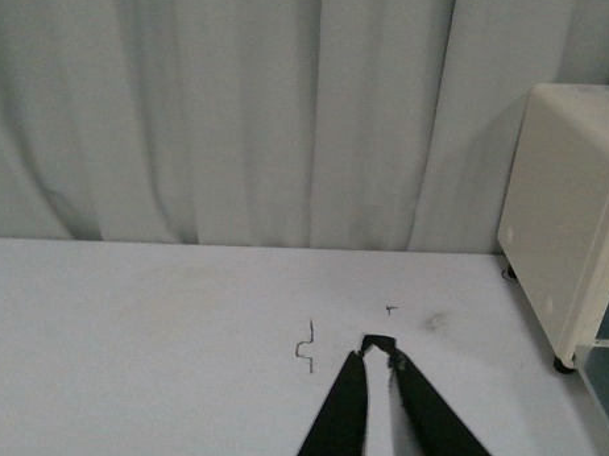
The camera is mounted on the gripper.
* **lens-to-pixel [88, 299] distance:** 52.3cm.
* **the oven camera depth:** 36.6cm.
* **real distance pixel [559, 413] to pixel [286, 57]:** 37.6cm.
